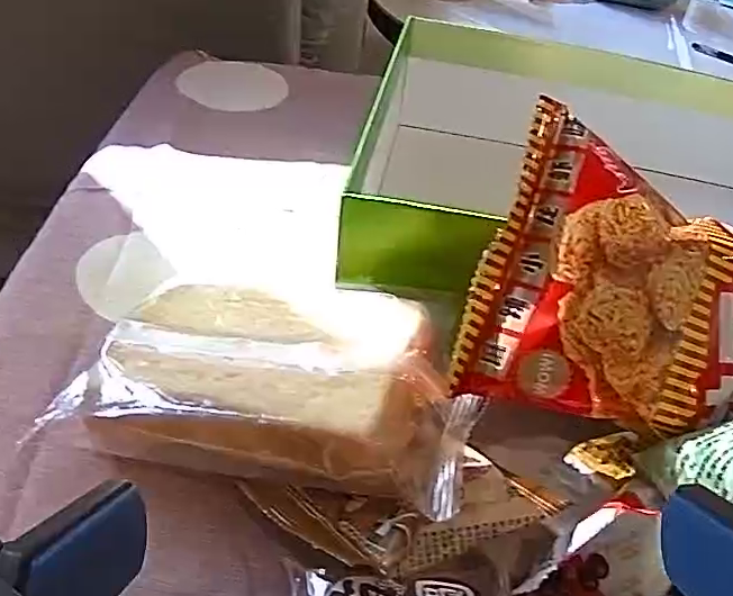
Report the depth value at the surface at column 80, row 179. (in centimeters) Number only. 40.8
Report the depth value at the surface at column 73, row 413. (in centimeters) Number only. 28.5
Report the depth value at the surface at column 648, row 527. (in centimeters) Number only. 21.3
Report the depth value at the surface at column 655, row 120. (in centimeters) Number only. 45.5
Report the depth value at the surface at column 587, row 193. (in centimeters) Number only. 24.4
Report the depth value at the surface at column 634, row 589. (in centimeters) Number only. 21.8
